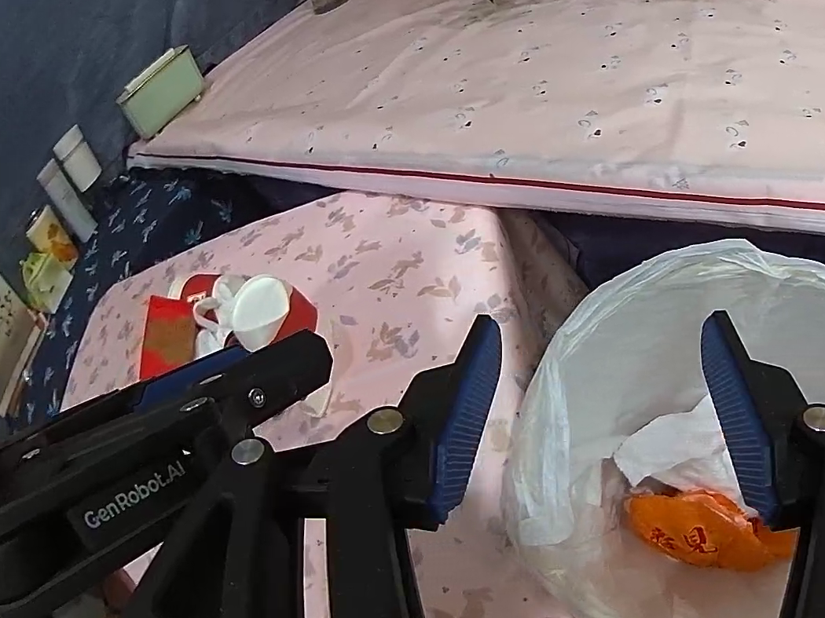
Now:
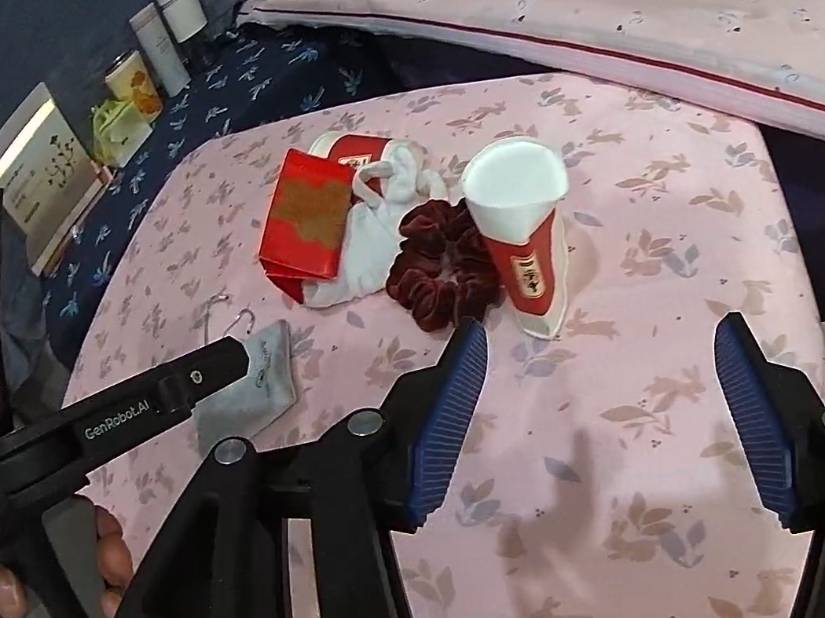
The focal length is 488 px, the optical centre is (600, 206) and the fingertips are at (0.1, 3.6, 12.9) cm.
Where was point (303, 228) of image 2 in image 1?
[167, 356]
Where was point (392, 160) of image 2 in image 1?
[217, 294]
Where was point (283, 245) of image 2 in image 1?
[155, 371]
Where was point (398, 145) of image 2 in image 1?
[221, 281]
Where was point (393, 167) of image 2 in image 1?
[218, 300]
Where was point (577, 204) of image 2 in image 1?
[342, 308]
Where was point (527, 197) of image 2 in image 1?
[259, 321]
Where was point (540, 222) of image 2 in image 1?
[271, 338]
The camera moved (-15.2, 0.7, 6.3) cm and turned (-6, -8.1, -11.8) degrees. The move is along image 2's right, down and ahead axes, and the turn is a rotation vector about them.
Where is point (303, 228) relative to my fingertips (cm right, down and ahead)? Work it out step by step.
Same point in image 1: (167, 356)
Lens distortion: too large to triangulate
Depth ~ 26.5 cm
Right of the camera ~ -18.7 cm
Down from the camera ~ 1.4 cm
Offset = (right, down, depth) - fingertips = (-18.7, 1.4, 26.5) - (0.1, 3.6, 12.9) = (-18.8, -2.2, 13.6) cm
Between the fingers? no
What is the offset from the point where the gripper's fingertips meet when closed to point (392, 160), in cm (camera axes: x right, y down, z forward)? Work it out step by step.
Same point in image 1: (217, 294)
Lens distortion: too large to triangulate
Depth ~ 31.2 cm
Right of the camera ~ -14.3 cm
Down from the camera ~ -3.2 cm
Offset = (right, down, depth) - fingertips = (-14.3, -3.2, 31.2) - (0.1, 3.6, 12.9) = (-14.4, -6.8, 18.3) cm
Between the fingers? no
